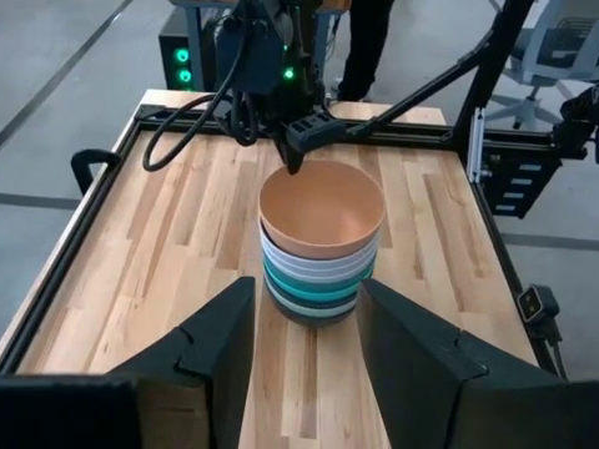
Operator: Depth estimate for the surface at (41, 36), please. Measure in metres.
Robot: 3.160 metres
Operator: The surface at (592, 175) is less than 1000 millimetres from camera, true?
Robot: no
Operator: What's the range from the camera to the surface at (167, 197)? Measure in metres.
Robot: 0.777 metres
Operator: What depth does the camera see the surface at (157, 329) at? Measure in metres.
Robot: 0.584 metres
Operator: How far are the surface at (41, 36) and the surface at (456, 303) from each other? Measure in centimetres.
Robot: 381.5 centimetres
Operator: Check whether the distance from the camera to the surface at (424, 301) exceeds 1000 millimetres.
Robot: no
